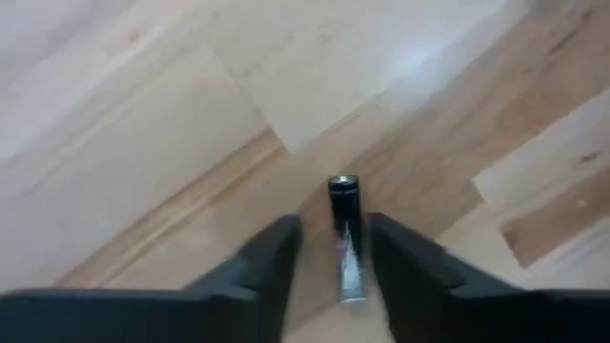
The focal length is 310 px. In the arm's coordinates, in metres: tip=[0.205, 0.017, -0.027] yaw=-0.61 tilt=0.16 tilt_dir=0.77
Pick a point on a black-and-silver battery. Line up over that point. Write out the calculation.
Black-and-silver battery: pixel (345, 229)
Where the gripper would land: (335, 228)
Gap right in the picture ≈ 0.001 m
Gap up in the picture ≈ 0.004 m
Picture right, in the arm's axes = (cos(yaw), sin(yaw)) = (cos(-0.61), sin(-0.61)) = (0.820, -0.573)
Picture up, in the arm's axes = (-sin(yaw), cos(yaw)) = (0.573, 0.820)
Move = gap right * picture right + gap up * picture up = 0.001 * (0.820, -0.573) + 0.004 * (0.573, 0.820) = (0.003, 0.003) m
New position = tip + move = (0.205, 0.017) + (0.003, 0.003) = (0.208, 0.020) m
Distance to move = sqrt(0.003^2 + 0.003^2) = 0.004 m
Lined up before the move (within 0.02 m)? 0.004 < 0.02, so yes
